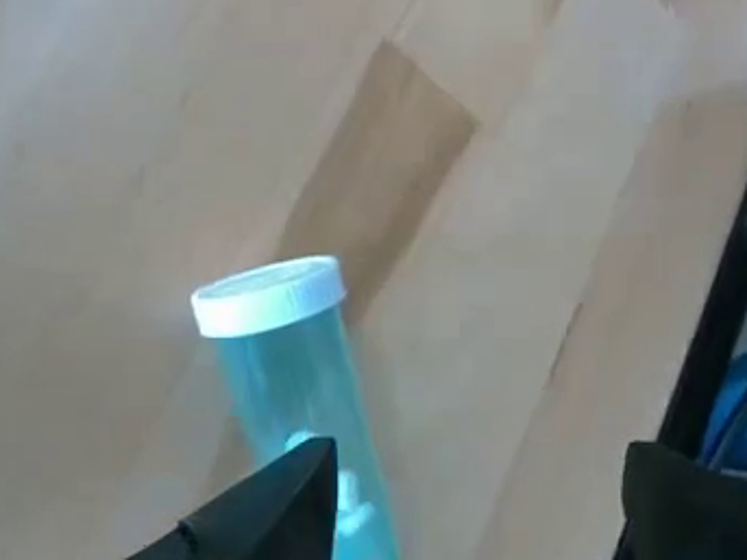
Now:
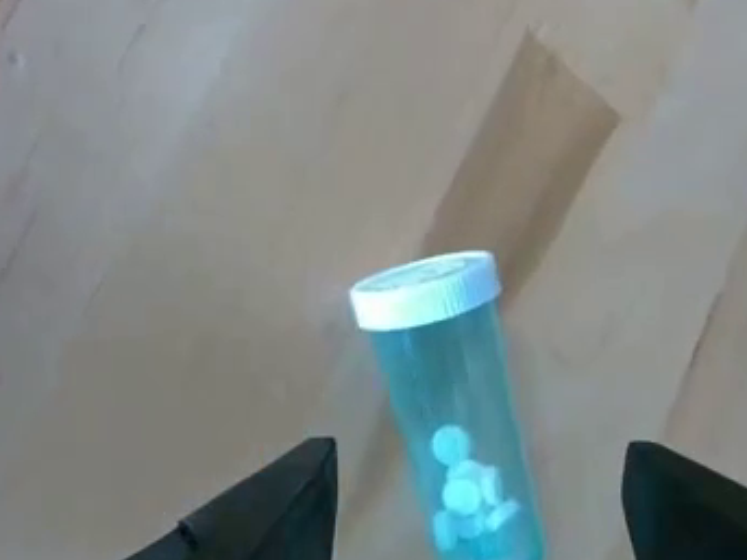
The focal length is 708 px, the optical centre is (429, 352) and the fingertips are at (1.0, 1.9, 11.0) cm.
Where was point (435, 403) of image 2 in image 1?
[286, 410]
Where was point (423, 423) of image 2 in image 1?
[273, 430]
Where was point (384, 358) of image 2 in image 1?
[229, 365]
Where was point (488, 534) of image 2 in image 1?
[342, 539]
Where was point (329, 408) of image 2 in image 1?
[173, 418]
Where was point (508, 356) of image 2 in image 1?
[358, 362]
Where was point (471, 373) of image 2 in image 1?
[322, 380]
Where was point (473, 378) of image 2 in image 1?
[325, 384]
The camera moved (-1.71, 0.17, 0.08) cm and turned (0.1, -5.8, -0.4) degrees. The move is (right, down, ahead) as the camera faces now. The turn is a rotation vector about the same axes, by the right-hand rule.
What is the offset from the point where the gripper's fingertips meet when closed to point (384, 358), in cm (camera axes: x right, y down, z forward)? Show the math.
Match in image 1: (229, 365)
Lens distortion: small
Corrected for the turn = (229, 365) rotated by (-0.1, 5.8, 0.4) degrees = (304, 365)
Disparity in x = 304 - 384 = -80 px
Pixels from centre = 304 - 429 = -125 px
Depth = (focal length * move right - pixels from centre * move ahead) / disparity = (708 * (-1.71) - (-125) * 0.08) / (-80) = (-1210.68 - (-10)) / (-80) = -1200.68 / (-80) = 15.0 cm
Right of the camera = (x - centre x) * depth / focal length = (384 - 429) * 15.0 / 708 = -1.0 cm
Down from the camera = (y - centre y) * depth / focal length = (358 - 352) * 15.0 / 708 = 0.1 cm
From the fingertips = (right, down, depth) - fingertips = (-1.0, 0.1, 15.0) - (1.0, 1.9, 11.0) = (-2.0, -1.8, 4.0) cm
Between the fingers? no
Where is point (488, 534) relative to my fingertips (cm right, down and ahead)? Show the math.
Match in image 1: (342, 539)
Lens distortion: small
Corrected for the turn = (342, 539) rotated by (-0.1, 5.8, 0.4) degrees = (413, 539)
Disparity in x = 413 - 488 = -75 px
Pixels from centre = 413 - 429 = -16 px
Depth = (focal length * move right - pixels from centre * move ahead) / disparity = (708 * (-1.71) - (-16) * 0.08) / (-75) = (-1210.68 - (-1.28)) / (-75) = -1209.4 / (-75) = 16.1 cm
Right of the camera = (x - centre x) * depth / focal length = (488 - 429) * 16.1 / 708 = 1.3 cm
Down from the camera = (y - centre y) * depth / focal length = (534 - 352) * 16.1 / 708 = 4.1 cm
From the fingertips = (right, down, depth) - fingertips = (1.3, 4.1, 16.1) - (1.0, 1.9, 11.0) = (0.3, 2.2, 5.1) cm
Between the fingers? no
